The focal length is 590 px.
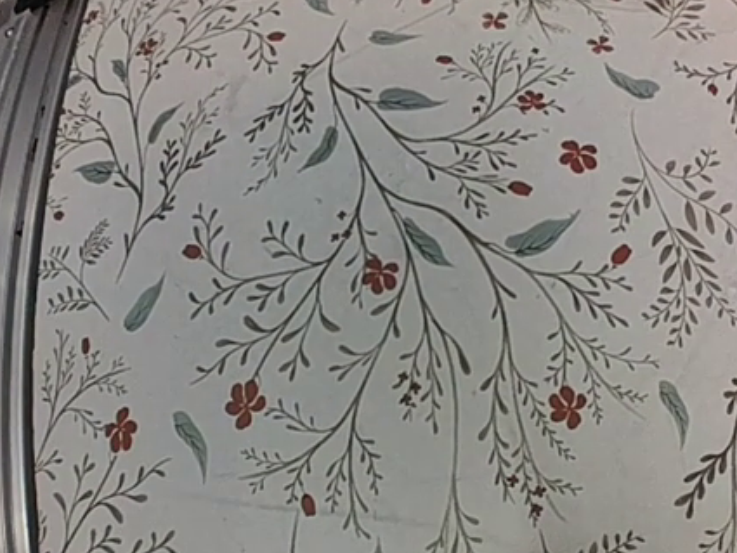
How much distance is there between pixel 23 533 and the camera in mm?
233

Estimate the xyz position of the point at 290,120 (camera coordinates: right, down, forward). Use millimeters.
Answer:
(-39, -76, 280)

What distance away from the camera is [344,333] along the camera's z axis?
22.8 cm

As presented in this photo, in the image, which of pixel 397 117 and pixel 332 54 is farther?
pixel 332 54

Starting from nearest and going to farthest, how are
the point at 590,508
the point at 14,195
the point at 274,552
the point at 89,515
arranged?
the point at 590,508 < the point at 274,552 < the point at 89,515 < the point at 14,195

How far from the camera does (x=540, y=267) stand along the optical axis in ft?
0.713

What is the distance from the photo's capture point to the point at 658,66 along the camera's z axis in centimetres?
24.0

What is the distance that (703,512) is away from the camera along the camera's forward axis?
166 millimetres

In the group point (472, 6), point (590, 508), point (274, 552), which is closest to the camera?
point (590, 508)

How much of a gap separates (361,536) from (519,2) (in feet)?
0.852

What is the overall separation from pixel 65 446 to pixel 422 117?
223mm

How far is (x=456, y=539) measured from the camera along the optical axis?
0.186 metres

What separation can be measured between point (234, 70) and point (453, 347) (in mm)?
198

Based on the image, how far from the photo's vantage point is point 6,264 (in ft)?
0.993

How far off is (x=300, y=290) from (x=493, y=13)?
0.558 feet

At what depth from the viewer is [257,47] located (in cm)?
31.1

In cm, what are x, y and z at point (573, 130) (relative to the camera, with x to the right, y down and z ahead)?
(8.6, -6.3, 23.8)

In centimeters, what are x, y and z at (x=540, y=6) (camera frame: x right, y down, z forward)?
(8.4, -13.9, 27.2)

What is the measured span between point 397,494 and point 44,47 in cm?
41.2

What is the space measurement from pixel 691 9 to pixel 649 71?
56 millimetres

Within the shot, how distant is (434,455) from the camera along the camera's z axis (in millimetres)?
200

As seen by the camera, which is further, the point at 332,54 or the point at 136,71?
the point at 136,71

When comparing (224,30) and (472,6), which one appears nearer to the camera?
(472,6)
